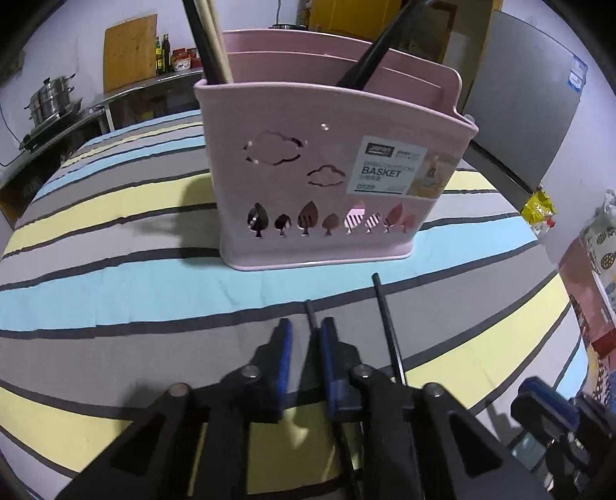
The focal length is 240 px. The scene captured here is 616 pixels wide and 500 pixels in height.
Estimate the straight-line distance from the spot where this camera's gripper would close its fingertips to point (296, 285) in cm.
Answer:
2.6

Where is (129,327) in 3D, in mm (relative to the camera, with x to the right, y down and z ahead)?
(-106, 38, 111)

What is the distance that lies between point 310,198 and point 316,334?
73 mm

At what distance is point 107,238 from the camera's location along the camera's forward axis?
0.474 feet

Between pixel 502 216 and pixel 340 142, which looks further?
pixel 502 216

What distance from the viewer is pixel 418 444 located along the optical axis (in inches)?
2.10

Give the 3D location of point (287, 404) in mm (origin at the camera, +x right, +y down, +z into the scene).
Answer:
(-9, 69, 103)

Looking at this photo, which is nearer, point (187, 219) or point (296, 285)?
point (296, 285)

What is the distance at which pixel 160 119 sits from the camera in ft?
1.131

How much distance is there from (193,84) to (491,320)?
1585 millimetres

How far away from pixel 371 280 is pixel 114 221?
21.7 centimetres

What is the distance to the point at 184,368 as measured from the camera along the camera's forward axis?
4.15 inches

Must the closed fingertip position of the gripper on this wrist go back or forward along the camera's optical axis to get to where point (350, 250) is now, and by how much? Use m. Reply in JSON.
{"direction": "forward", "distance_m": 0.025}

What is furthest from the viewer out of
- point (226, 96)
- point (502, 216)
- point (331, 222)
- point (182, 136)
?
point (182, 136)

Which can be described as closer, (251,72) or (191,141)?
(251,72)

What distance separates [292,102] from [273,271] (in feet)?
0.327

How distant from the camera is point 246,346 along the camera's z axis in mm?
118

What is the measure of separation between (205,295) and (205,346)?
32mm

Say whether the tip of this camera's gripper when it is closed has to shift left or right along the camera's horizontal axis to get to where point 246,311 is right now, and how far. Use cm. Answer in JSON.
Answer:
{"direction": "left", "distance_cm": 3.3}

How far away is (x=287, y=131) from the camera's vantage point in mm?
85

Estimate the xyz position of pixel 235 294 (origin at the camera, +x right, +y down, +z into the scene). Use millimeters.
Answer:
(-41, 18, 135)

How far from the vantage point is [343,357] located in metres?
0.089

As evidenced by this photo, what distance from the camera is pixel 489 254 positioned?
0.599ft

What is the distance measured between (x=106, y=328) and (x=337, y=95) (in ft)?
0.576

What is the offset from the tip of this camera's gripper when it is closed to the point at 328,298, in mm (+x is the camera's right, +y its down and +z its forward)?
(15, -14, 11)

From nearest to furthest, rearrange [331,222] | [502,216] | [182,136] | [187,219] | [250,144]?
[250,144], [331,222], [187,219], [502,216], [182,136]

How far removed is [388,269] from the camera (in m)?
0.160
